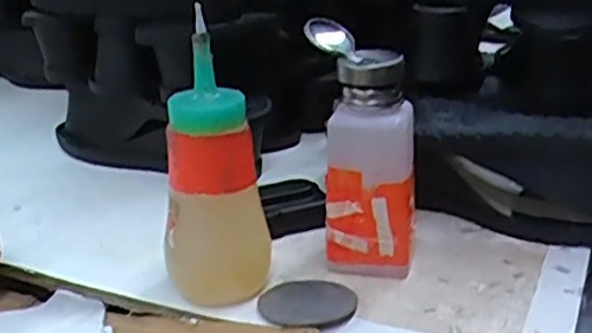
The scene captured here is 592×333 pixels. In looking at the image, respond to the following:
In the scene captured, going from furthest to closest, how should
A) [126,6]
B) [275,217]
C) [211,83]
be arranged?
[126,6] → [275,217] → [211,83]

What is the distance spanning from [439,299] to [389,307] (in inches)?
1.25

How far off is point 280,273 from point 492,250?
0.14 m

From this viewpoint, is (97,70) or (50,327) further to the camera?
(97,70)

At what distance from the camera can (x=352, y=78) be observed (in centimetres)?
43.0

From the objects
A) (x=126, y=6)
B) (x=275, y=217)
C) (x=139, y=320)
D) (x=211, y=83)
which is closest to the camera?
(x=211, y=83)

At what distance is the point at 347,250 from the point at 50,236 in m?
0.23

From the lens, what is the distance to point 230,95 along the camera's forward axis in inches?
16.39

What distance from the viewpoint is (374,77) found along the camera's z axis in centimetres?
42.5

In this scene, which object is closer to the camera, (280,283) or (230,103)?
(230,103)

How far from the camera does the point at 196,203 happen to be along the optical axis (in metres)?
0.42

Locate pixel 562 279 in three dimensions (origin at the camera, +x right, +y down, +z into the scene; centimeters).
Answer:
(16.4, 6.9, 44.6)

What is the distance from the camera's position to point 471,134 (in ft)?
1.60

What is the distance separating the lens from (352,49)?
1.469 ft

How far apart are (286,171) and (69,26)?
8.97 inches

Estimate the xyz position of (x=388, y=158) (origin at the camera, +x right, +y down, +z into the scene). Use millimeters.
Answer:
(56, -5, 434)

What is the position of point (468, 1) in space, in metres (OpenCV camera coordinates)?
(0.134, -0.129, 0.561)

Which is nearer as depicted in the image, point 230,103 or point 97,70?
point 230,103

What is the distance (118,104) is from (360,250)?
291mm

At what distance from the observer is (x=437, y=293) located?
44.4 cm

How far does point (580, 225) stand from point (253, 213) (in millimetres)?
228

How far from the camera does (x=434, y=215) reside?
538 millimetres

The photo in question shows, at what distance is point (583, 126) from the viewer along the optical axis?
1.584 ft
